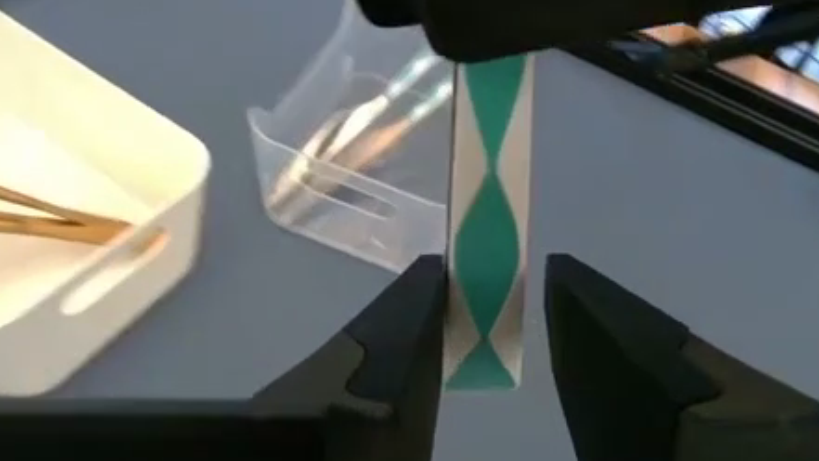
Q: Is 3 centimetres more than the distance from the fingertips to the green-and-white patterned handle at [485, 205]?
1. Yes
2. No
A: 1
